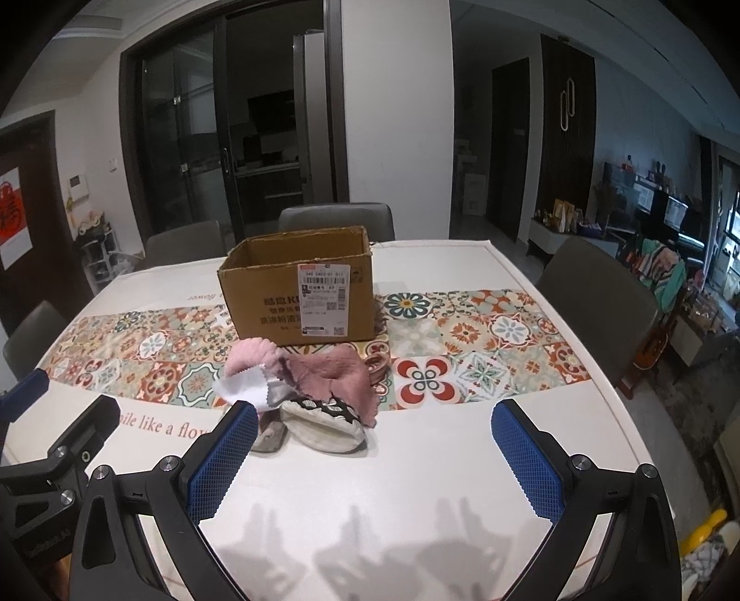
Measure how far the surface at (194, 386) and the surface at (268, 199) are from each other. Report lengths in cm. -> approximately 340.5 cm
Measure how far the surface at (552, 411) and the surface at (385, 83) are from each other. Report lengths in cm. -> approximately 156.5 cm
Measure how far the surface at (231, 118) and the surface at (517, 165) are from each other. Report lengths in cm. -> approximately 348.7 cm
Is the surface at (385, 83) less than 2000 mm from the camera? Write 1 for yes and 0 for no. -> 1
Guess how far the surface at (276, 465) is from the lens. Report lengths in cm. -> approximately 29.2 cm
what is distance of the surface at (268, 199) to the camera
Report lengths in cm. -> approximately 320.2 cm
